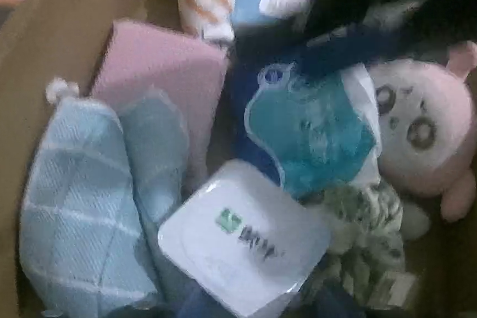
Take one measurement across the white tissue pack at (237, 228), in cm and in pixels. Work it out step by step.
Real size ~ 6.3 cm
Edges: (196, 193), (302, 285)
Apparent size = sqrt((302 - 196)**2 + (285 - 193)**2) = 140 px
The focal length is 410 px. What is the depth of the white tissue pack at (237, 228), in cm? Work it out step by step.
Distance from the camera = focal length * real size / apparent size = 410 * 6.3 / 140 = 18.4 cm
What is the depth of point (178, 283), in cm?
17.1
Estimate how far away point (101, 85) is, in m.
0.233
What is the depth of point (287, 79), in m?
0.236
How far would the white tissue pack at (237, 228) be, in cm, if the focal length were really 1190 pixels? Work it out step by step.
Distance from the camera = focal length * real size / apparent size = 1190 * 6.3 / 140 = 53.5 cm
